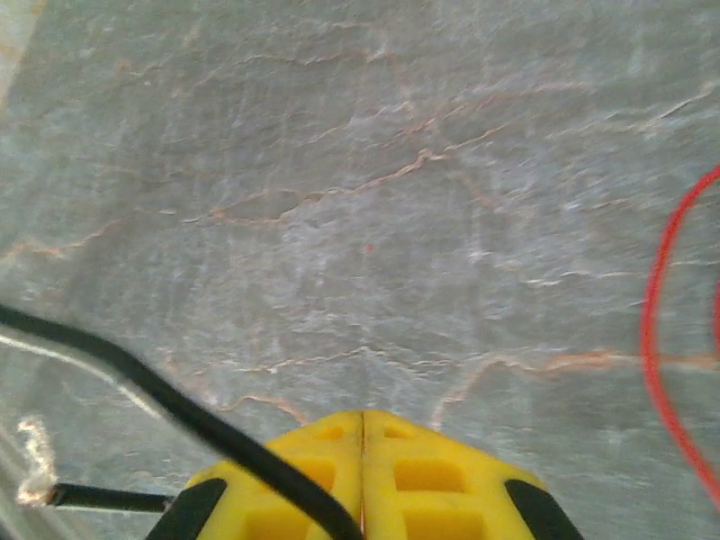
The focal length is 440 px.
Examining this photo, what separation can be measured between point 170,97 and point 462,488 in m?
0.310

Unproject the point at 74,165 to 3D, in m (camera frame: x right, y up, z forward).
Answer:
(-0.220, 0.076, 0.331)

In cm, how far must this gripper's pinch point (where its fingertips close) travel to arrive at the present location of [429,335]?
9.0

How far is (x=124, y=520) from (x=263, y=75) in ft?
0.844

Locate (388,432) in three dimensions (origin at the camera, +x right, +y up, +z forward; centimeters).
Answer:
(0.4, -3.0, 8.0)

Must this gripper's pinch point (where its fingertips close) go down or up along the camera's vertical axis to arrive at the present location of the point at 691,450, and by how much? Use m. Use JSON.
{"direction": "down", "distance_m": 0.022}

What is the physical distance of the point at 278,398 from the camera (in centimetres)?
20.4

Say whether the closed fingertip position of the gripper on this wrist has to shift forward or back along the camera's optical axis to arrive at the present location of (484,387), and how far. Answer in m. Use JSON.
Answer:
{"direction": "forward", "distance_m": 0.072}

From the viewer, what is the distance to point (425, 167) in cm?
19.7

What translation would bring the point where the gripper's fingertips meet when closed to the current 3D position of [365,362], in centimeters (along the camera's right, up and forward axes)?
(0.0, -0.6, 9.6)

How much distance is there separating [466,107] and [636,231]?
87 millimetres

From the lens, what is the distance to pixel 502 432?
0.521 ft

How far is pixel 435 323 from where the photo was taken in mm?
179

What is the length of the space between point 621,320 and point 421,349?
73 millimetres

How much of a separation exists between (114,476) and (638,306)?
27.0cm

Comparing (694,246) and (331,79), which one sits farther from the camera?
(331,79)

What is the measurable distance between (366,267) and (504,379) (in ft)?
0.248

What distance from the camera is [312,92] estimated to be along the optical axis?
0.782 ft

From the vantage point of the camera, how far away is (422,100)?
0.206 m

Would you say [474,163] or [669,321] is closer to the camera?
[669,321]

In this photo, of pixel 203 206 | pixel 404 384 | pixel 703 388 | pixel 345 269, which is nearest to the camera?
pixel 703 388

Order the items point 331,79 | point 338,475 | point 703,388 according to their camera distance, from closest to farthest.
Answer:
point 338,475, point 703,388, point 331,79

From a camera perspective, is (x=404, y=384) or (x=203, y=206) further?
(x=203, y=206)

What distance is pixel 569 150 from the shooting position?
0.170 metres

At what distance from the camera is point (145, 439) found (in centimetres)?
23.7

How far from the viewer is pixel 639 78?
0.165m

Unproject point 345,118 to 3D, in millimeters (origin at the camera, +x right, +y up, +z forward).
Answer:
(-9, 75, 224)
